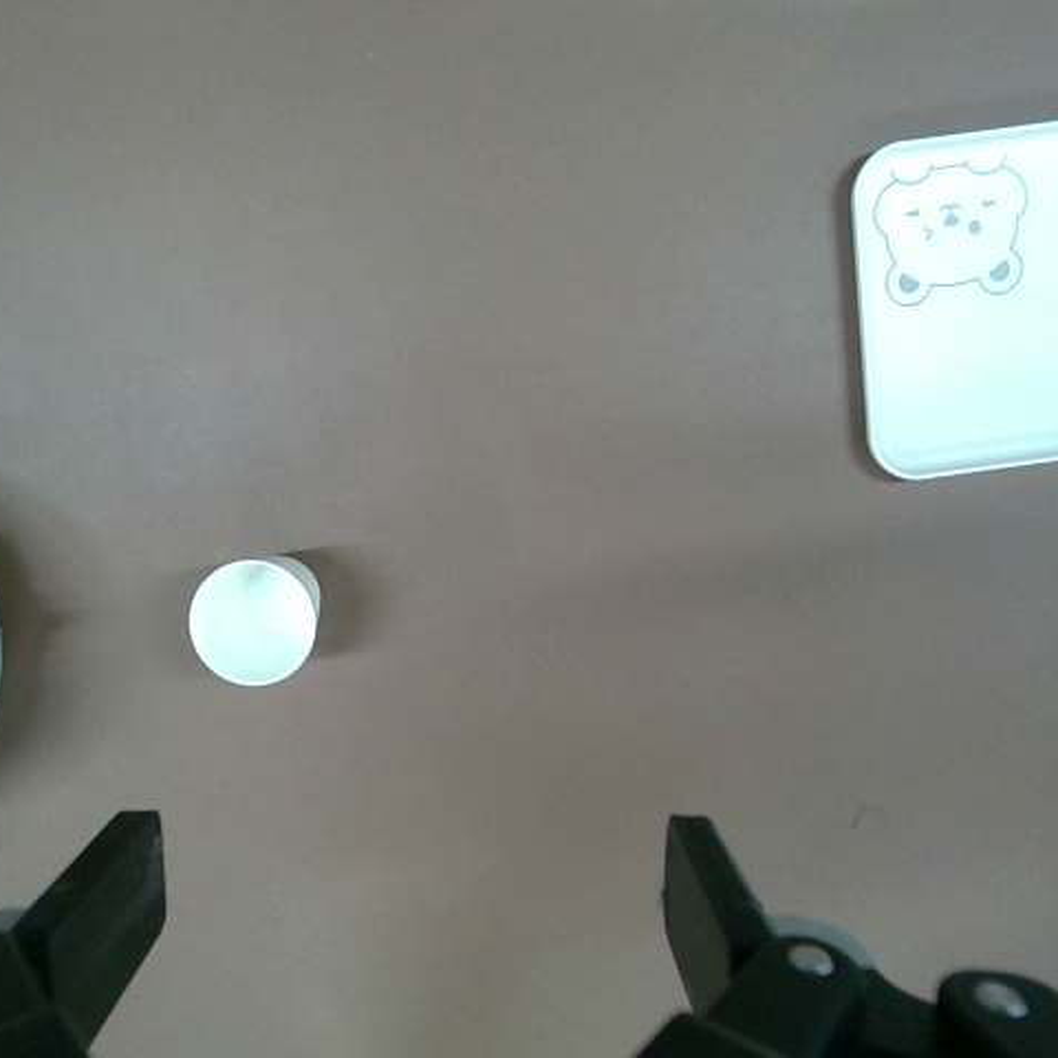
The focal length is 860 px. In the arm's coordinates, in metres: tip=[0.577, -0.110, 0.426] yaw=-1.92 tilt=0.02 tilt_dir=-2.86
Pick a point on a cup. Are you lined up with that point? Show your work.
Cup: at (252, 622)
Spot straight below the gripper: (445, 562)
Error right in the picture ~ -0.115 m
Error up in the picture ~ -0.021 m
Picture right, in the arm's axes = (cos(yaw), sin(yaw)) = (cos(-1.92), sin(-1.92)) = (-0.342, -0.940)
Picture up, in the arm's axes = (-sin(yaw), cos(yaw)) = (0.940, -0.342)
Move = error right * picture right + error up * picture up = -0.115 * (-0.342, -0.940) + (-0.021) * (0.940, -0.342) = (0.020, 0.115) m
New position = tip + move = (0.577, -0.110) + (0.020, 0.115) = (0.597, 0.005) m
Distance to move = sqrt(0.020**2 + 0.115**2) = 0.117 m
Lined up (within 0.02 m)? 0.117 >= 0.02, so no
